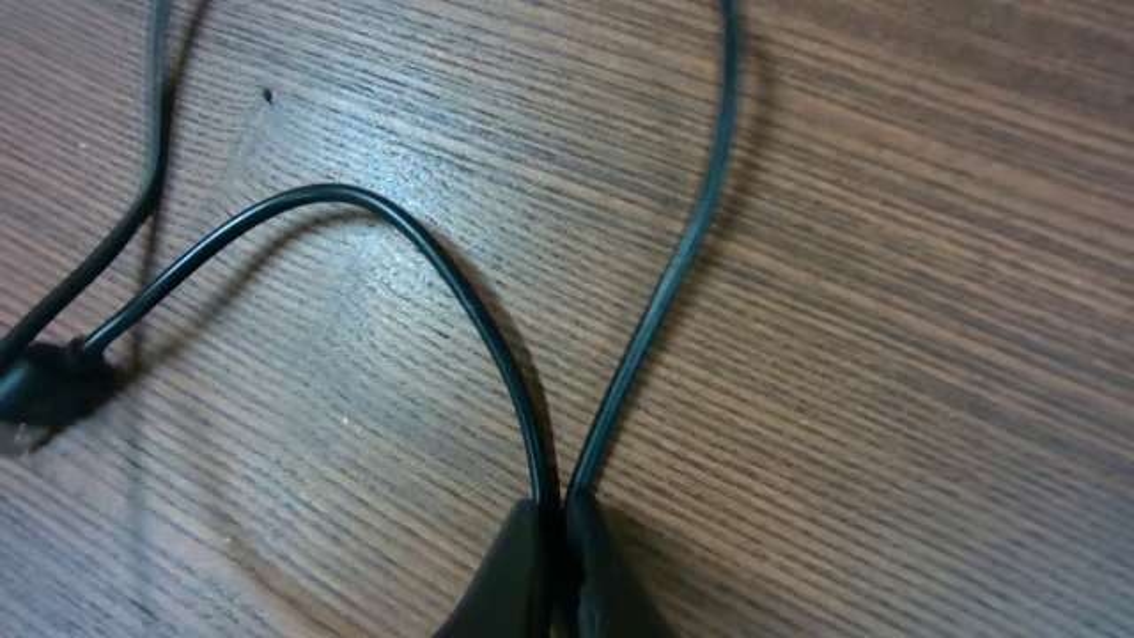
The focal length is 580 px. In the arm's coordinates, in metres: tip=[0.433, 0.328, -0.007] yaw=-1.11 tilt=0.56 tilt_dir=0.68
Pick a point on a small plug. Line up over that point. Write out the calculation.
Small plug: pixel (57, 381)
Going straight down, the gripper lands at: (564, 520)
Gap right in the picture ≈ -0.102 m
Gap up in the picture ≈ 0.023 m
Picture right, in the arm's axes = (cos(yaw), sin(yaw)) = (cos(-1.11), sin(-1.11)) = (0.445, -0.896)
Picture up, in the arm's axes = (-sin(yaw), cos(yaw)) = (0.896, 0.445)
Move = gap right · picture right + gap up · picture up = -0.102 · (0.445, -0.896) + 0.023 · (0.896, 0.445) = (-0.025, 0.102) m
Target = tip + move = (0.433, 0.328) + (-0.025, 0.102) = (0.408, 0.430) m
Length of the move = √((-0.025)² + 0.102²) = 0.105 m
Already lined up (within 0.02 m)? 0.105 ≥ 0.02, so no
